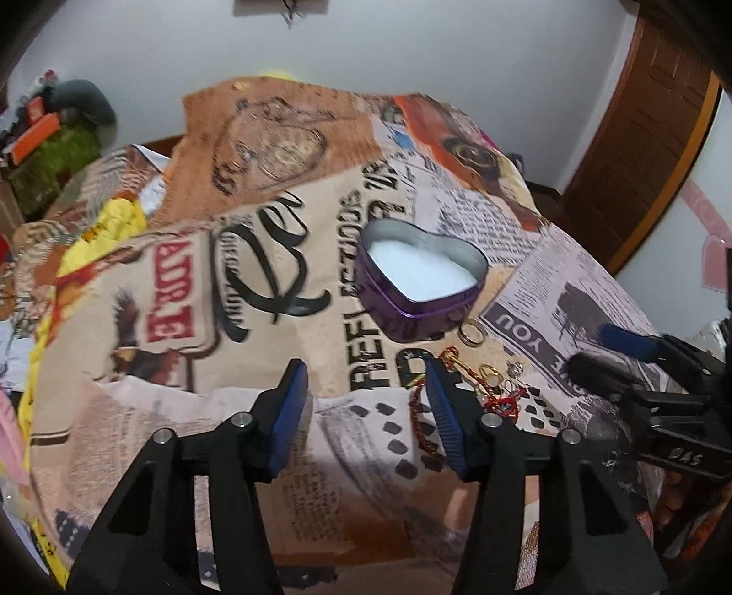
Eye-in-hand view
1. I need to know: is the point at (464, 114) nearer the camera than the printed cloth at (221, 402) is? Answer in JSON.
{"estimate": false}
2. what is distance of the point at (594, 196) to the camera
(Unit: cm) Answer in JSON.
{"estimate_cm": 142.7}
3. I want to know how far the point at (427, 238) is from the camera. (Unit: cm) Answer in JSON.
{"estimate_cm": 22.3}
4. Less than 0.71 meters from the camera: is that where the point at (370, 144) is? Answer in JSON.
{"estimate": true}
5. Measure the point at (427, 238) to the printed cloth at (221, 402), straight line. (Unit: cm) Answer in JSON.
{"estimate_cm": 19.0}
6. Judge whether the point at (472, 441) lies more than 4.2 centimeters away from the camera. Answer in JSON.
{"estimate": true}
